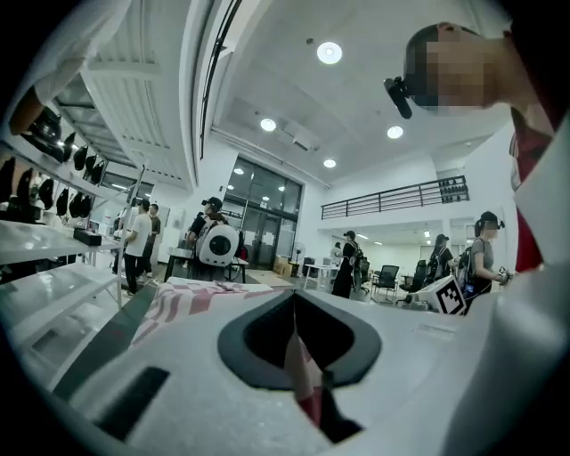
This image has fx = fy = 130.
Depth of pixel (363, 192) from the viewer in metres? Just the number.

5.1

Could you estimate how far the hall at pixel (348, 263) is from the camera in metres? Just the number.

2.7

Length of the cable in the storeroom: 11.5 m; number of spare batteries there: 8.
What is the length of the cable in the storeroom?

11.5 m

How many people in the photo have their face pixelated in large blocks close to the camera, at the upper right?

Just one

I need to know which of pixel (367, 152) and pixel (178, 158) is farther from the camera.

pixel (367, 152)

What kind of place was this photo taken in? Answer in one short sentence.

It was taken in a large, white-walled indoor workspace with a high ceiling.

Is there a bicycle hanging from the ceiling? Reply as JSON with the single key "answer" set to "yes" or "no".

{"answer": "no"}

